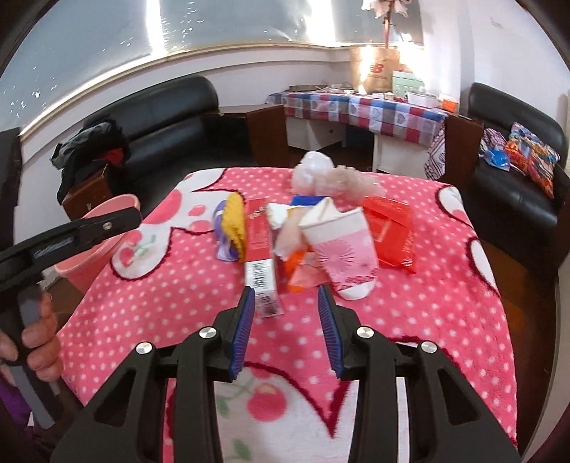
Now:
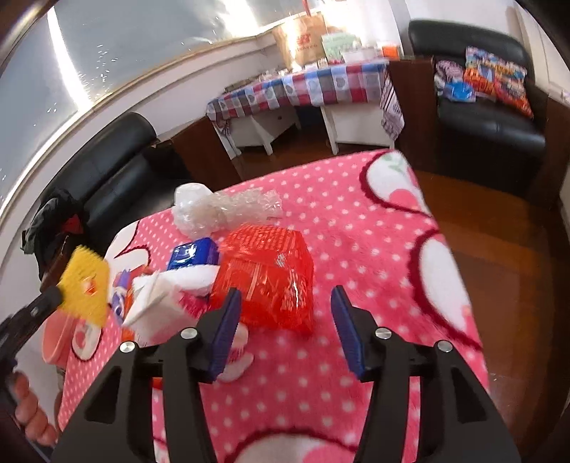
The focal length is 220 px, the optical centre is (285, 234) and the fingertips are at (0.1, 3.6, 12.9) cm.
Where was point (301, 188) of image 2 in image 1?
[396, 189]
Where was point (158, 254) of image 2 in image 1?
[256, 200]
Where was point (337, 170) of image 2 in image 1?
[420, 186]
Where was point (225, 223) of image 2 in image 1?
[347, 192]
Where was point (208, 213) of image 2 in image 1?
[339, 179]
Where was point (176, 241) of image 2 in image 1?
[279, 194]
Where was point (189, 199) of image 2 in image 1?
[318, 164]
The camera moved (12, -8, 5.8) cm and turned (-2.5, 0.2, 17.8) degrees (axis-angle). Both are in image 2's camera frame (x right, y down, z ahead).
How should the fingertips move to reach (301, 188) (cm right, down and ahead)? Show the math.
Match in image 1: (396, 189)
Lens distortion: too large to triangulate
Depth ≈ 24.0 cm
Right of the camera = (x - centre x) · depth / focal length = (301 - 285) · 24.0 / 220 = 1.7 cm
Down from the camera = (y - centre y) · depth / focal length = (188 - 234) · 24.0 / 220 = -5.0 cm
Offset = (right, down, depth) - fingertips = (1.7, -5.0, 24.0) - (0.1, 3.6, 12.9) = (1.6, -8.6, 11.1) cm
Between the fingers? no
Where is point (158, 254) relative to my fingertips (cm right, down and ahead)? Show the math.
Match in image 1: (256, 200)
Lens distortion: too large to triangulate
Depth ≈ 27.6 cm
Right of the camera ≈ -18.2 cm
Down from the camera ≈ 2.7 cm
Offset = (right, down, depth) - fingertips = (-18.2, 2.7, 27.6) - (0.1, 3.6, 12.9) = (-18.3, -0.9, 14.7) cm
Between the fingers? no
